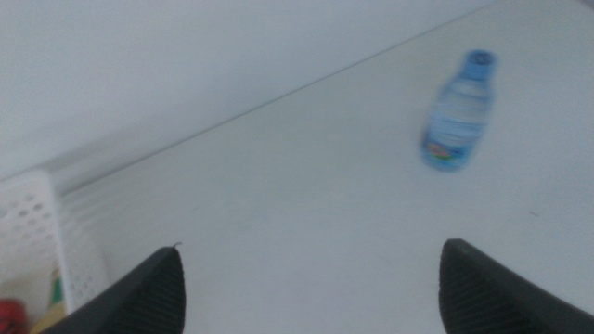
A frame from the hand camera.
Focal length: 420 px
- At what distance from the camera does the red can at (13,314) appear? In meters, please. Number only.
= 0.445
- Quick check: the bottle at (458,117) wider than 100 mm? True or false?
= false
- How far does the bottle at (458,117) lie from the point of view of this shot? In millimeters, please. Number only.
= 446
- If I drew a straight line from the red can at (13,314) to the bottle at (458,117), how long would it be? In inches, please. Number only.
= 20.4
